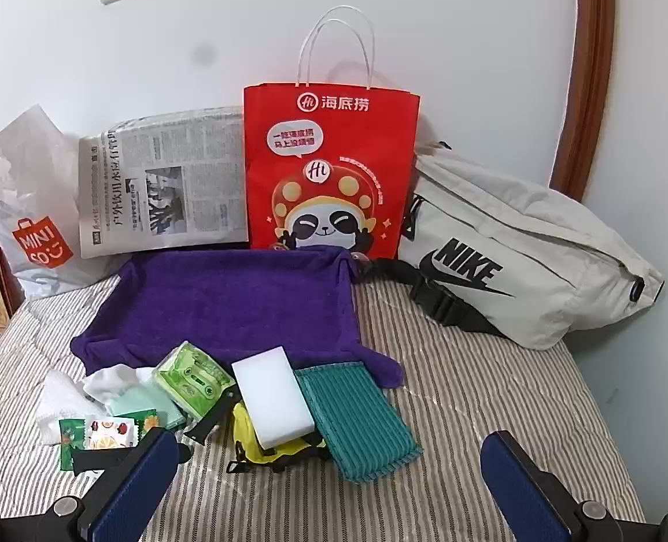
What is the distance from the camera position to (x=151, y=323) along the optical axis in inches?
16.73

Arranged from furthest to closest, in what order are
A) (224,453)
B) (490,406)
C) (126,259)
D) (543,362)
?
1. (126,259)
2. (543,362)
3. (490,406)
4. (224,453)

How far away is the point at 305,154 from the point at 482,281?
0.289 m

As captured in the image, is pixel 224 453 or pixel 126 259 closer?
pixel 224 453

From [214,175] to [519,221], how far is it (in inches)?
16.42

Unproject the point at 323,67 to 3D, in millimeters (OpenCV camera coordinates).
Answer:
(-15, -319, 487)

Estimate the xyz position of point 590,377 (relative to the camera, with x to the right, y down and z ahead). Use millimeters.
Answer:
(467, 170, 501)

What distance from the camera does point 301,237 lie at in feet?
1.718

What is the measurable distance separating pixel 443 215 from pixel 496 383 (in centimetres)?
23.5

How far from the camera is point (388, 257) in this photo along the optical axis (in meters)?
0.546

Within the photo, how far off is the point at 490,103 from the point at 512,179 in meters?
0.205

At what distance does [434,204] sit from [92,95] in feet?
1.930

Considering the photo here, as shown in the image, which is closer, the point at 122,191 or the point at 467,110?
the point at 122,191

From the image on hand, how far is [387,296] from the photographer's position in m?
0.505

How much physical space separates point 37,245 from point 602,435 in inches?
32.13

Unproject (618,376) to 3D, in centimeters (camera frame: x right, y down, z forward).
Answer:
(47.8, 15.2, 43.4)

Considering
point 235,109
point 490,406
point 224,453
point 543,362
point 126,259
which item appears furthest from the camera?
point 126,259

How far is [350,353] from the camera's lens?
1.182ft

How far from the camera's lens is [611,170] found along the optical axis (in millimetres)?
476

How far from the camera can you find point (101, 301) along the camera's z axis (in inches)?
18.52

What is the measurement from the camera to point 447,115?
0.542 meters

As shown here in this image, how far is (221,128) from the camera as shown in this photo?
1.459 ft

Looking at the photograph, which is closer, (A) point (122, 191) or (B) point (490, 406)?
(B) point (490, 406)
